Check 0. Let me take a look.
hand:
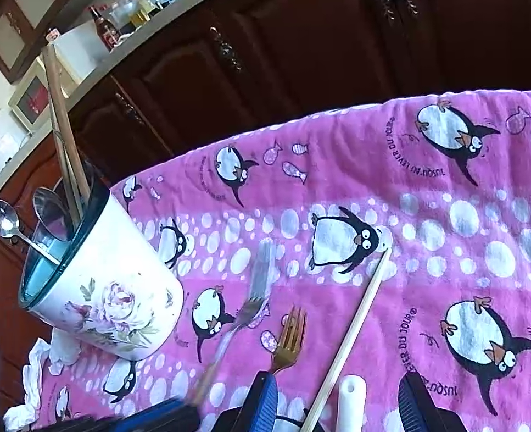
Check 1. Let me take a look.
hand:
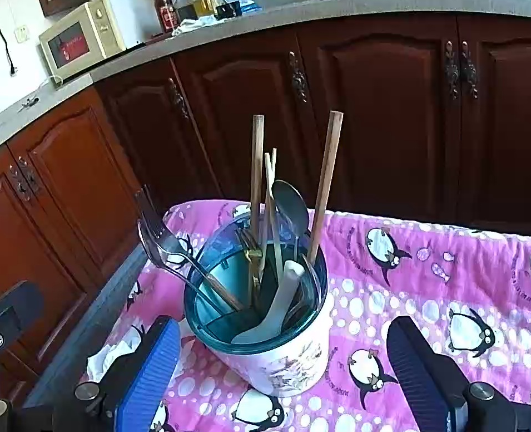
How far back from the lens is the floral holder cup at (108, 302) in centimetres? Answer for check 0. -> 22.4
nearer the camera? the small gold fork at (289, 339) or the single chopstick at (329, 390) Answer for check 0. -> single chopstick
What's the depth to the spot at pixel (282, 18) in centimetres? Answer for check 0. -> 71.7
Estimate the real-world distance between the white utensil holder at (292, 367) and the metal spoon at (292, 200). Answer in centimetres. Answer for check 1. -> 13.2
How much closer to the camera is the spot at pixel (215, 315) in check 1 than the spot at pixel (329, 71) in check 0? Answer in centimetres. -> 50.1
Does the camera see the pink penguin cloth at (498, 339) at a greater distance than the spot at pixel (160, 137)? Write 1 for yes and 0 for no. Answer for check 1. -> 0
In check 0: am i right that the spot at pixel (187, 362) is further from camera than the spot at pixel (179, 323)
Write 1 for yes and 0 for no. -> 0
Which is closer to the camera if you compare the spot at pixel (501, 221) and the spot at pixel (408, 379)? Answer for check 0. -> spot at pixel (408, 379)
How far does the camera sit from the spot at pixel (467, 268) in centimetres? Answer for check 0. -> 16.6
